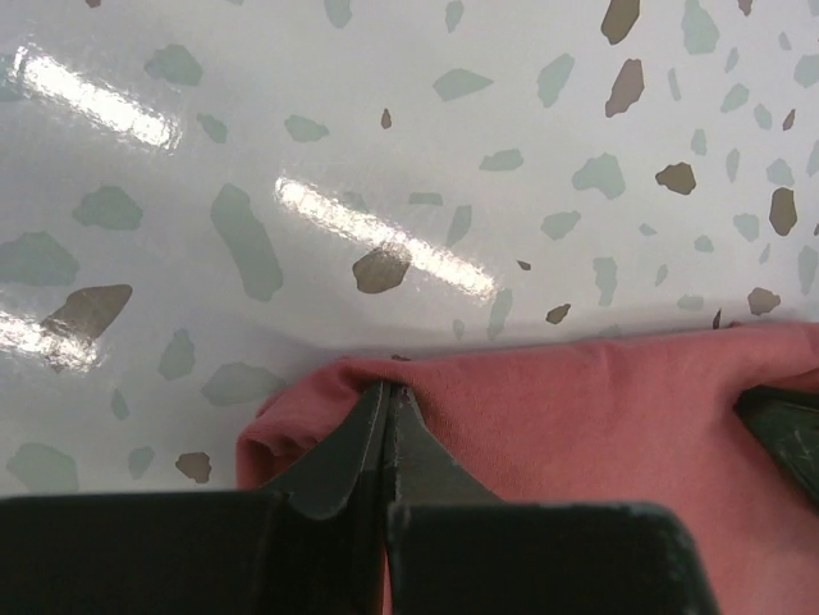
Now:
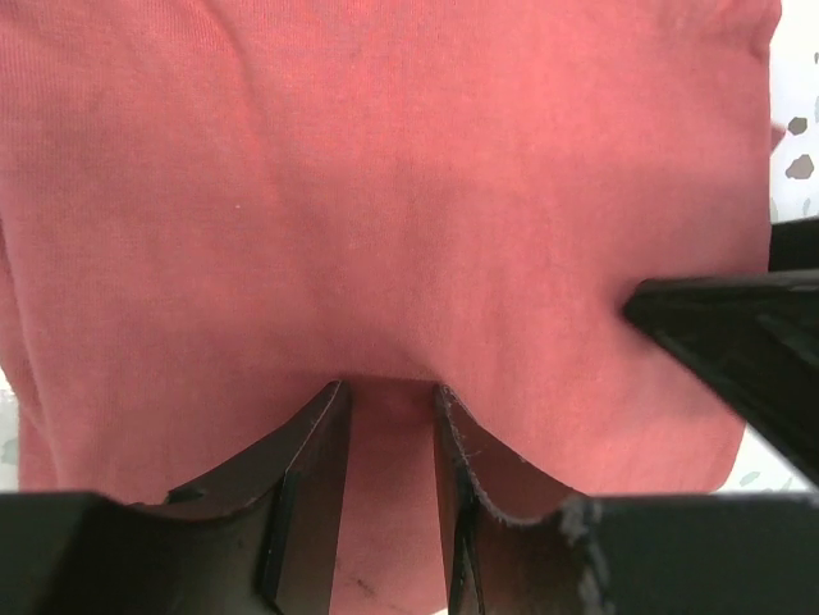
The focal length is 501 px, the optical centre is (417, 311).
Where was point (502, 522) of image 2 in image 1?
on the gripper
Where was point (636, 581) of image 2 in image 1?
on the gripper
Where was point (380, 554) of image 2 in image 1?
out of view
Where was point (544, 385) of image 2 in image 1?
out of view
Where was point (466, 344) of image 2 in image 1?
out of view
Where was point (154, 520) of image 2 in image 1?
on the gripper
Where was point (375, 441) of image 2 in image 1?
out of view
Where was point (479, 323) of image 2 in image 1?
out of view
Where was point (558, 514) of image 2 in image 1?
on the gripper
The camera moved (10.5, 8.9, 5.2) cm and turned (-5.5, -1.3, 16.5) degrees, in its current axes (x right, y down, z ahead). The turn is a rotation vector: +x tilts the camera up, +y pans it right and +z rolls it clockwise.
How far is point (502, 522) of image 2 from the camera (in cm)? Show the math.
Match in image 1: it moves with the camera, so can't triangulate
Estimated depth: about 4.1 cm
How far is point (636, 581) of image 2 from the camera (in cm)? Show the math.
Match in image 1: it moves with the camera, so can't triangulate
Estimated depth: about 3.0 cm
